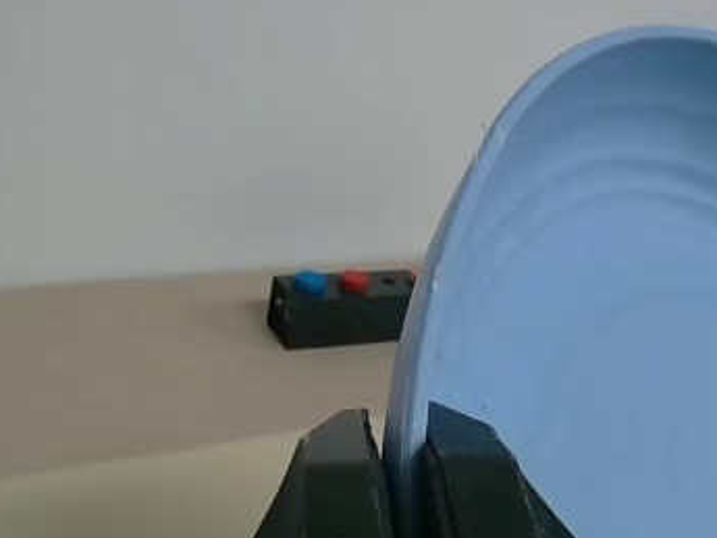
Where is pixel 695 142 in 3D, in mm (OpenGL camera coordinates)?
(68, 26, -176)

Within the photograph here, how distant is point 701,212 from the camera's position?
0.176 m

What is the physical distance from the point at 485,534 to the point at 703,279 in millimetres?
120

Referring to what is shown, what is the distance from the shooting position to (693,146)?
175mm

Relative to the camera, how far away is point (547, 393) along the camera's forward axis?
131 millimetres

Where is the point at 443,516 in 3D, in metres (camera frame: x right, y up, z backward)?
(0.007, -0.022, -0.071)

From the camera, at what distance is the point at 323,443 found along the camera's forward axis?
81mm

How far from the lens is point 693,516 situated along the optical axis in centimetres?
14.4

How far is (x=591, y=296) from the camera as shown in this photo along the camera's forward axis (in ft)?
0.483

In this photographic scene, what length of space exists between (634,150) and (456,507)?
0.362 feet

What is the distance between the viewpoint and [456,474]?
0.245ft

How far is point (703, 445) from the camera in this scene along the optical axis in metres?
0.154

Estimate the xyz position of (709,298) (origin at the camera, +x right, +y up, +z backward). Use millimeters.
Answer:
(71, -6, -171)

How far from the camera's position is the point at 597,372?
0.141 metres
